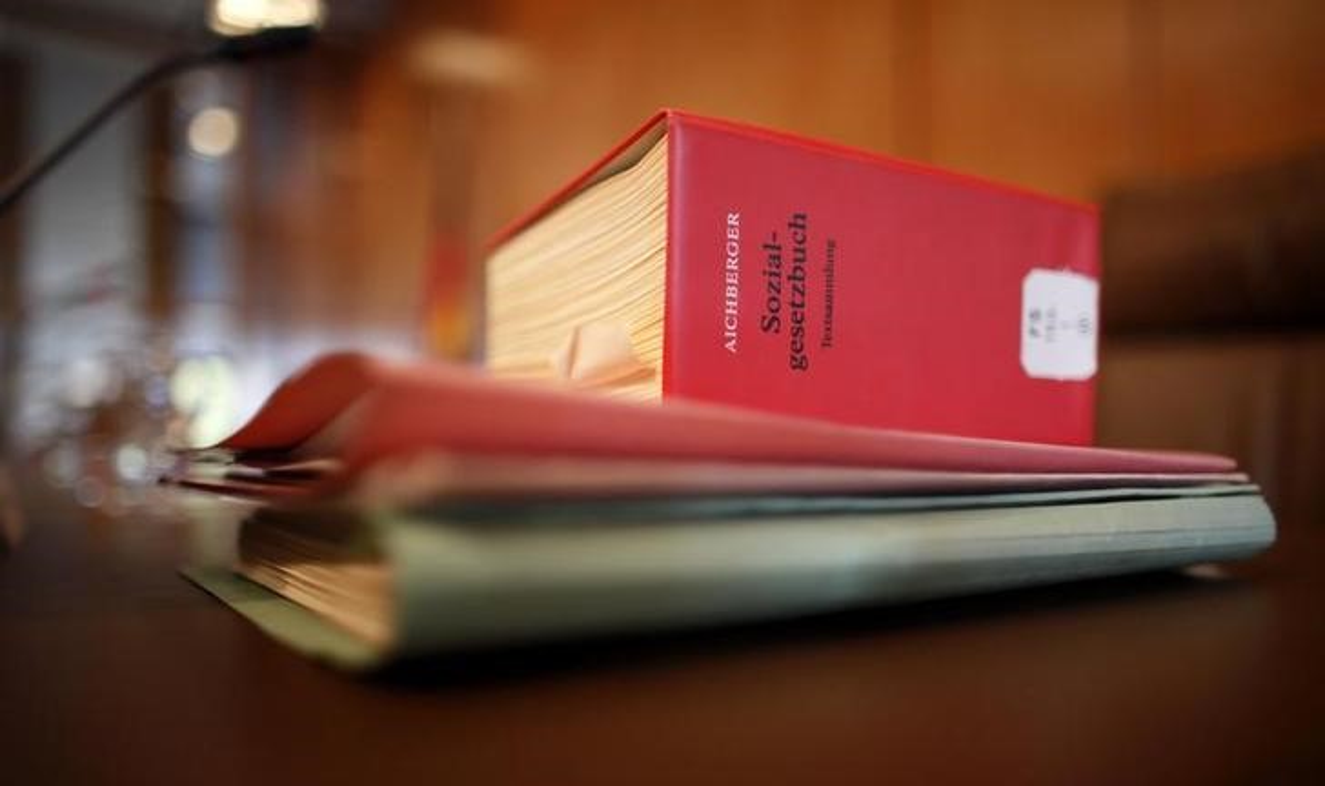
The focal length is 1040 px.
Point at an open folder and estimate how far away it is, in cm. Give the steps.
Position in the image: (654, 510)
Edge pixels: (181, 483), (1273, 528)
Size in the image = √((1273 - 181)² + (528 - 483)²) = 1093 px
Real size ≈ 30.9 cm
Distance from the camera = focal length × real size / size in the image = 1040 × 30.9 / 1093 = 29.4 cm
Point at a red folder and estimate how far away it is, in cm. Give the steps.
Position in the image: (605, 426)
Edge pixels: (226, 441), (1231, 470)
Size in the image = √((1231 - 226)² + (470 - 441)²) = 1005 px
Real size ≈ 27.4 cm
Distance from the camera = focal length × real size / size in the image = 1040 × 27.4 / 1005 = 28.4 cm
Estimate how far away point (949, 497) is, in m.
0.346
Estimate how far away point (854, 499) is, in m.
0.322
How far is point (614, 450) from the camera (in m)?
0.280
